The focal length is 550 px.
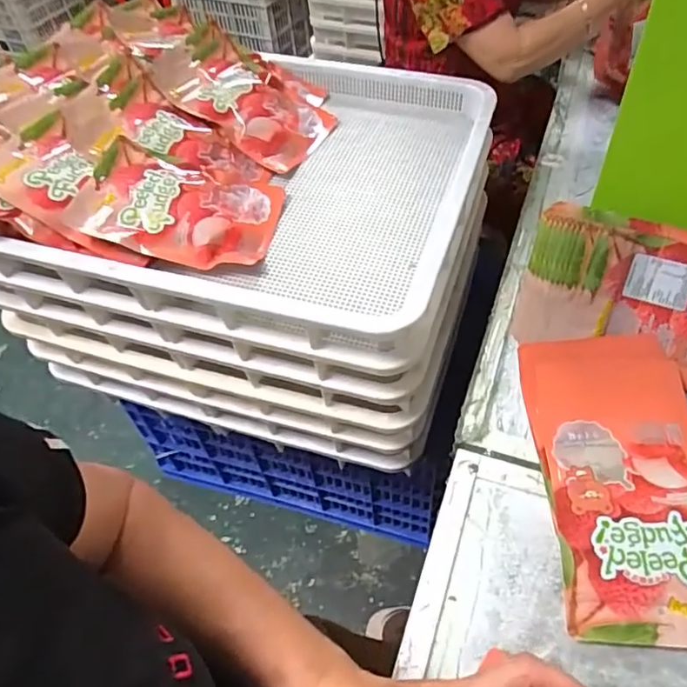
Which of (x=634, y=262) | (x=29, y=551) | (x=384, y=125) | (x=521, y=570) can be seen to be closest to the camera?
(x=29, y=551)

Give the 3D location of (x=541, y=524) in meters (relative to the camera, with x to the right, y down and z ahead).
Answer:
(0.194, 0.175, 0.534)

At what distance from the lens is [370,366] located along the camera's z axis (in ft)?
1.941

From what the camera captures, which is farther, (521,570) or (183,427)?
(183,427)

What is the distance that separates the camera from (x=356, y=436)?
74.2 cm

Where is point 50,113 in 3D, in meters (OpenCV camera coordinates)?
(-0.362, -0.290, 0.708)

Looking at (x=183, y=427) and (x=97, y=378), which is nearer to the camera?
(x=97, y=378)

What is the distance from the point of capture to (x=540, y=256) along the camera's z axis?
615 millimetres

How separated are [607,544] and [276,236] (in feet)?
1.610

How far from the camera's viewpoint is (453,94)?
0.799 m

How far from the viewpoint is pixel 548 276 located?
60.6 cm

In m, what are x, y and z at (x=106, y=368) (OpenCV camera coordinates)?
(-0.335, 0.032, 0.831)

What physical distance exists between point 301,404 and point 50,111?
0.484m

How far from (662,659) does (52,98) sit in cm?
92.0

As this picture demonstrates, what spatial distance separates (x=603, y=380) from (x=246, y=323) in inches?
15.84

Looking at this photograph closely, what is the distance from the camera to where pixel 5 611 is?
0.791ft

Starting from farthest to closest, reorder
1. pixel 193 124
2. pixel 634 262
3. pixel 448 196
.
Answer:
pixel 193 124 → pixel 448 196 → pixel 634 262

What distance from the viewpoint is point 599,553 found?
48.8 cm

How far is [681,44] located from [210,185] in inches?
21.46

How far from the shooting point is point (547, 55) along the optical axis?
2.687 ft

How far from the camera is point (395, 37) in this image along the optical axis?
3.176ft

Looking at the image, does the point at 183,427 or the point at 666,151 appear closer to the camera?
the point at 666,151

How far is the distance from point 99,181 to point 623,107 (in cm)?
60.8
